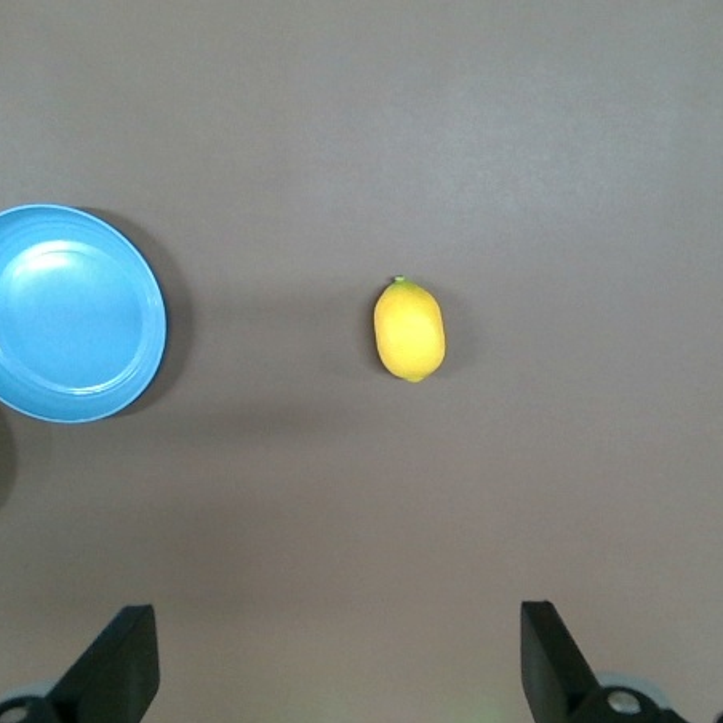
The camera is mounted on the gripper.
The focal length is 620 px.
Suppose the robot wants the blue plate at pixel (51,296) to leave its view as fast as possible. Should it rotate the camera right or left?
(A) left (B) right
(B)
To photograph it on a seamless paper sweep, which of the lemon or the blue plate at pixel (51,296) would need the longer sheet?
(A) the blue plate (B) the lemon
(A)
